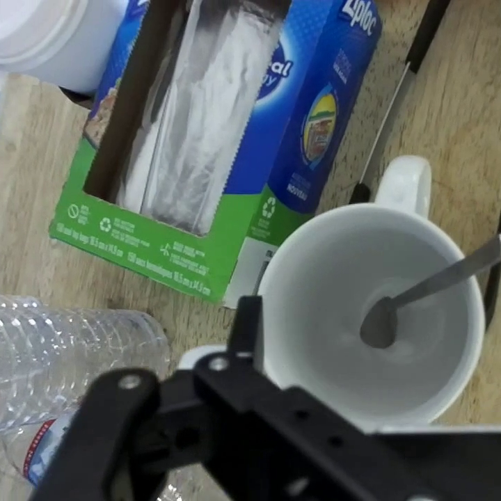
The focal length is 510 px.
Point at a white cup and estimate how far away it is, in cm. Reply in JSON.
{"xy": [369, 248], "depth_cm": 22.5}
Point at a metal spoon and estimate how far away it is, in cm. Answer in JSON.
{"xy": [381, 319], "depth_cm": 26.1}
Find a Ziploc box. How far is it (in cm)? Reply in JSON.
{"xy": [211, 265], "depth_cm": 27.2}
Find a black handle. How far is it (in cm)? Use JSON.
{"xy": [424, 39], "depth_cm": 31.8}
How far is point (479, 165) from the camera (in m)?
0.307
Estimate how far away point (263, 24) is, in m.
0.290
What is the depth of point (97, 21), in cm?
29.1
